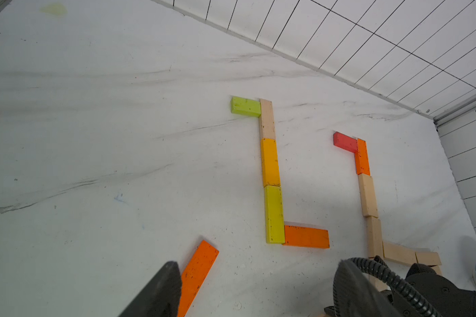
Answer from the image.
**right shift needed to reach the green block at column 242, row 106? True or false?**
False

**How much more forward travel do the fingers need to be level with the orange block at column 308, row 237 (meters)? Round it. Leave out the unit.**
0.22

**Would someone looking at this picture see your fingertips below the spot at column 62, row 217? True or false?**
True

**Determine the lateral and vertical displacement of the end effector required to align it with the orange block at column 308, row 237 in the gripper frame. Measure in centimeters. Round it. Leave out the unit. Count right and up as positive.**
(9, -23)

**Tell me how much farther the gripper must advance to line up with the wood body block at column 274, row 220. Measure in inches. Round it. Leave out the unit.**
9

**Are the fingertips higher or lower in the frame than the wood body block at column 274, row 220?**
Lower

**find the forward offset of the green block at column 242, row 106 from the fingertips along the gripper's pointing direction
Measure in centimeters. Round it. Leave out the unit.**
37

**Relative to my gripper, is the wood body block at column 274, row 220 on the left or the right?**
right

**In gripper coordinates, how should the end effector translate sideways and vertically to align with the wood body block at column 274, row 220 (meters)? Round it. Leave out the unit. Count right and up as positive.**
(0.04, -0.19)

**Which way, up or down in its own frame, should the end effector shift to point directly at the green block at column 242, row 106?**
down

